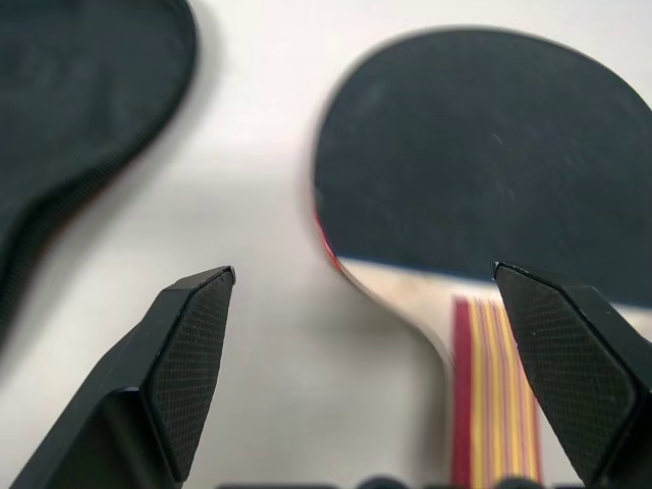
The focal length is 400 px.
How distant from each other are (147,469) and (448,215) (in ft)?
0.440

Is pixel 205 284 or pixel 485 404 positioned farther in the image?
pixel 485 404

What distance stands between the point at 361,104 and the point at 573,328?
14.4 centimetres

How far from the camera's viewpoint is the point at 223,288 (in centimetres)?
9.7

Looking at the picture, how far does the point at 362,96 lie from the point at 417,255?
3.38 inches

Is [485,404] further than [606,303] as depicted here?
Yes

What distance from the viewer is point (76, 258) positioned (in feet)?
0.519

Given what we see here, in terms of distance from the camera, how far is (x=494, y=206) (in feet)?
0.540

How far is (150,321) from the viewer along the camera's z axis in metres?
0.072

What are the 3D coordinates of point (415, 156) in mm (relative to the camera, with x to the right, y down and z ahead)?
(41, -38, 174)

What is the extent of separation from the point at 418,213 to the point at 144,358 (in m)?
0.122

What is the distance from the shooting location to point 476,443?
117mm

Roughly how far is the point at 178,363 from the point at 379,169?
12.4 centimetres

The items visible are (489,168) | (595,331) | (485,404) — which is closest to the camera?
(595,331)

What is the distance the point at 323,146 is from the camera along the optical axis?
0.578ft

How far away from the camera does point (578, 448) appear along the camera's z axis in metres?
0.071

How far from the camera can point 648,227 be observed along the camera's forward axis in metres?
0.163

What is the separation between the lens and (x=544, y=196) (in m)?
0.168

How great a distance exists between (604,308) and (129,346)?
0.084 meters

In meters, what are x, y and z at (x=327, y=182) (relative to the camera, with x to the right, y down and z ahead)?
(0.003, -0.025, 0.166)

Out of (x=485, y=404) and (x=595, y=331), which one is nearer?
(x=595, y=331)

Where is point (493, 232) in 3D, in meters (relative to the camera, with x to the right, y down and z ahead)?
(0.069, -0.004, 0.159)

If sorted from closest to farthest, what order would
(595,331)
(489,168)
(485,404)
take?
(595,331) → (485,404) → (489,168)
